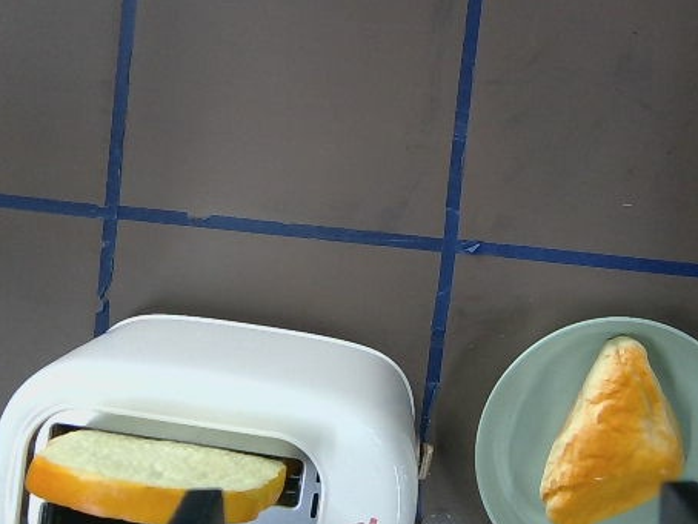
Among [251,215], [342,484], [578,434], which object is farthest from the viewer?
[251,215]

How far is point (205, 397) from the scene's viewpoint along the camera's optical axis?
1.220 ft

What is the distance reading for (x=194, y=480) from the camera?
312 mm

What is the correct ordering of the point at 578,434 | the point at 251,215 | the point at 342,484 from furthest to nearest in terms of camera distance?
the point at 251,215 → the point at 578,434 → the point at 342,484

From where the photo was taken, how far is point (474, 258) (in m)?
0.516

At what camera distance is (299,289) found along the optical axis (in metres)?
0.524

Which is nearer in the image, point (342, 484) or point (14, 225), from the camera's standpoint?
point (342, 484)

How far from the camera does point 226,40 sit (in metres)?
0.507

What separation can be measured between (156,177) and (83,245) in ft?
0.238

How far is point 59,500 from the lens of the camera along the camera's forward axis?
0.301 meters

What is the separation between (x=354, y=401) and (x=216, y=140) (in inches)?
9.10

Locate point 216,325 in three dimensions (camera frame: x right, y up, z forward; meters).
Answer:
(-0.093, -0.044, 0.508)

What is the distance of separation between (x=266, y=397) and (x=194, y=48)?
268 millimetres

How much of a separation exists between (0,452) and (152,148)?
0.766 ft

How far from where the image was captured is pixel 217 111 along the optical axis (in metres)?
0.513

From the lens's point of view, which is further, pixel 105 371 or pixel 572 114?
pixel 572 114

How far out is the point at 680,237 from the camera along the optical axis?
0.507m

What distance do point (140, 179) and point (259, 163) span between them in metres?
0.086

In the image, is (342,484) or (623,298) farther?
(623,298)

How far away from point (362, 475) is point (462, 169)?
0.239 metres

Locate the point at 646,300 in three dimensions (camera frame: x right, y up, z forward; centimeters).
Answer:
(21.9, -2.8, 51.3)

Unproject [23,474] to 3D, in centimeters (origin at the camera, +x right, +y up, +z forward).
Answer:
(-16.4, -10.7, 37.1)

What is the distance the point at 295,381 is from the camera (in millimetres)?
402
